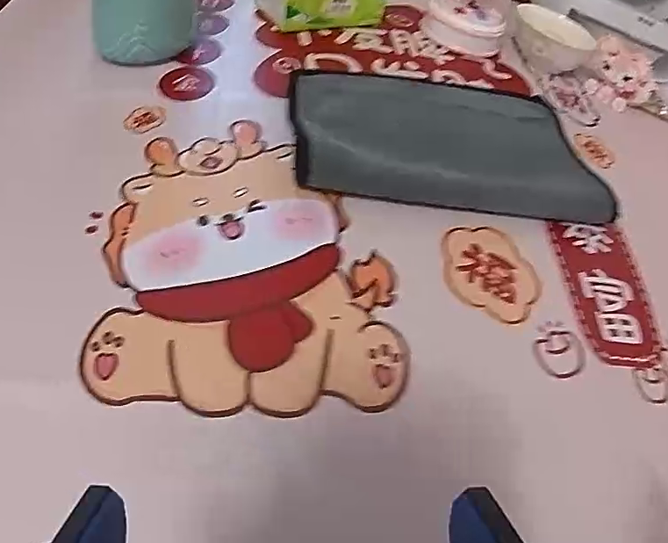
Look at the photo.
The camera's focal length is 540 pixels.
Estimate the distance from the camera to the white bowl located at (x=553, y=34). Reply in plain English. The photo places the white bowl located at (x=553, y=34) at a depth of 64.8 cm.
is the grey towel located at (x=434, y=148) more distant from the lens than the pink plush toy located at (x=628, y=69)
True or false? False
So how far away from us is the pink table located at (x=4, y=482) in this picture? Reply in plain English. In this image, the depth of the pink table located at (x=4, y=482) is roughly 25.5 cm.
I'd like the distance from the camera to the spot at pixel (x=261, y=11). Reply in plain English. The distance from the camera to the spot at pixel (x=261, y=11) comes out to 62.5 cm.
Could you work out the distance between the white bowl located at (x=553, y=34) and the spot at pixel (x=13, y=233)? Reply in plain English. The Euclidean distance from the white bowl located at (x=553, y=34) to the spot at pixel (x=13, y=233) measures 68.1 cm.
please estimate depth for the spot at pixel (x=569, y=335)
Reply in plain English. The camera sees the spot at pixel (x=569, y=335) at a depth of 39.0 cm.
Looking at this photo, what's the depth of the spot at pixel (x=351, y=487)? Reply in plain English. Looking through the camera, the spot at pixel (x=351, y=487) is about 29.3 cm away.
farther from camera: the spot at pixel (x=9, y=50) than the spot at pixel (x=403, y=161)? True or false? True
